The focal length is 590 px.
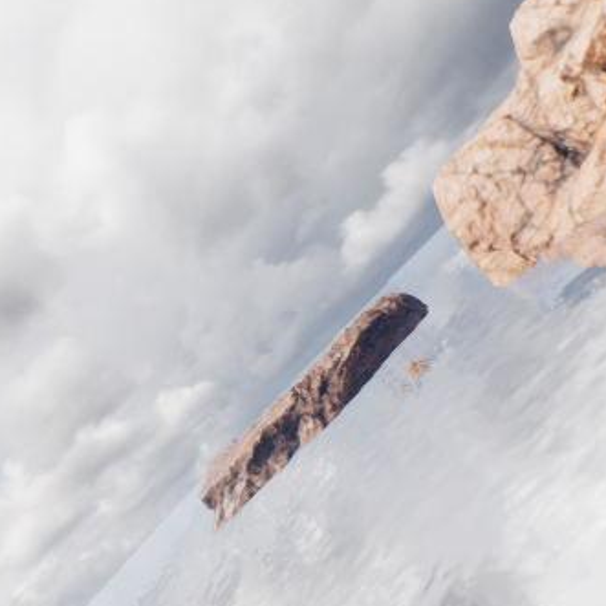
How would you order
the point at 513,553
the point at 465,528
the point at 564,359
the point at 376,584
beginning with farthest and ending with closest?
the point at 564,359
the point at 376,584
the point at 465,528
the point at 513,553

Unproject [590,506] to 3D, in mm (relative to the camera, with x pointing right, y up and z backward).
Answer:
(23111, -16961, -50101)

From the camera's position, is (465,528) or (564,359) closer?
(465,528)

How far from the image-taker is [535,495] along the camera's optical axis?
57660mm

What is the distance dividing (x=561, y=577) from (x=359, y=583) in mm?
31336

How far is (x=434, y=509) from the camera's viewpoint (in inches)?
2823

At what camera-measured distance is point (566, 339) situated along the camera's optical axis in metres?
84.3

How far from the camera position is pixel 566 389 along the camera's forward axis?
71708 millimetres

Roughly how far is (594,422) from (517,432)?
12068mm

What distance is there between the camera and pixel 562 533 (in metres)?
49.7

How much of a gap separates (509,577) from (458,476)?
80.8ft

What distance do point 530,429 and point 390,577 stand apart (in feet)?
76.1

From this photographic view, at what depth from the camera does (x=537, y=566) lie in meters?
48.4

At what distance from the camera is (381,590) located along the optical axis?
212 feet

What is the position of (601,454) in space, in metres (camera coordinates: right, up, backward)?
(26.03, -13.94, -55.25)

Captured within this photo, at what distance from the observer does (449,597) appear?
176 feet

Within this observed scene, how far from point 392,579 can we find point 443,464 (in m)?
20.8

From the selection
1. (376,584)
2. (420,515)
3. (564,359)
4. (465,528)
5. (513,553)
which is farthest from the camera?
(564,359)

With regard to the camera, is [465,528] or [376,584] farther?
[376,584]

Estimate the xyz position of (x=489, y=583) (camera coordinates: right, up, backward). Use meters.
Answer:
(16.07, -24.64, -51.17)

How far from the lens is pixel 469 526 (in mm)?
62025

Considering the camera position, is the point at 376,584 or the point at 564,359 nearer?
the point at 376,584

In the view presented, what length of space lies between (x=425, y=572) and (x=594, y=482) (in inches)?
755
